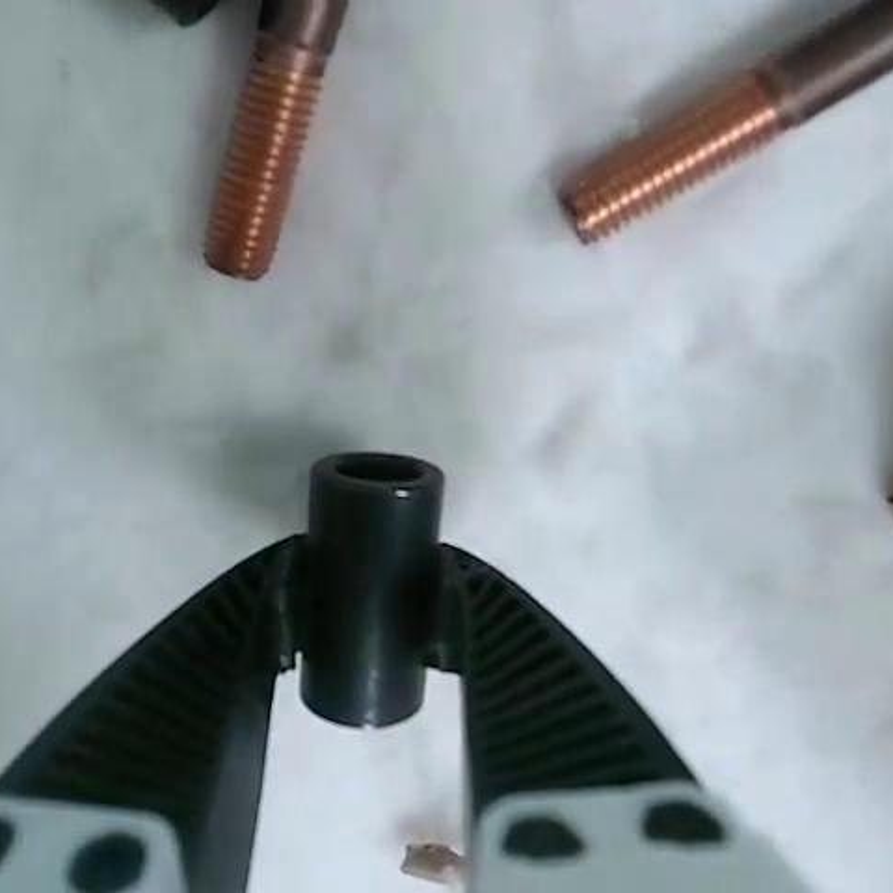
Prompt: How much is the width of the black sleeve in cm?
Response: Around 2.0 cm.

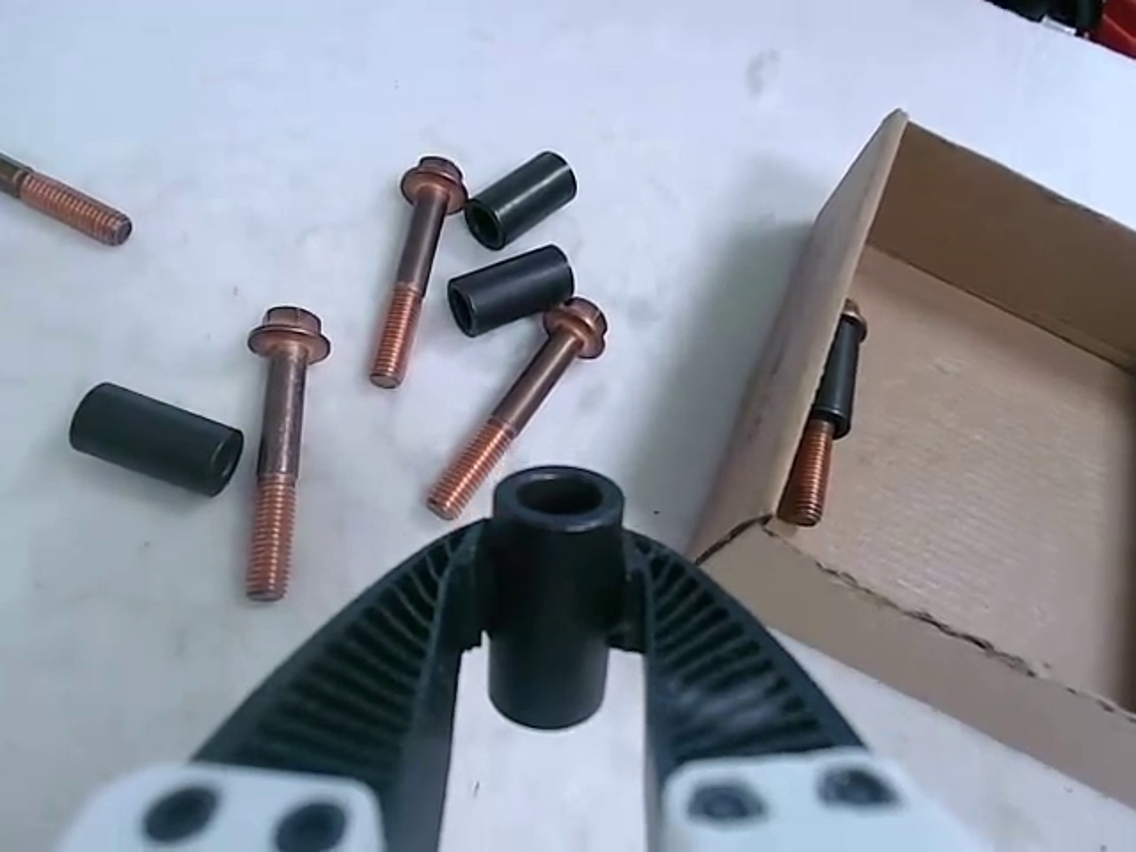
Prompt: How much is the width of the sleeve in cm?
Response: Around 2.1 cm.

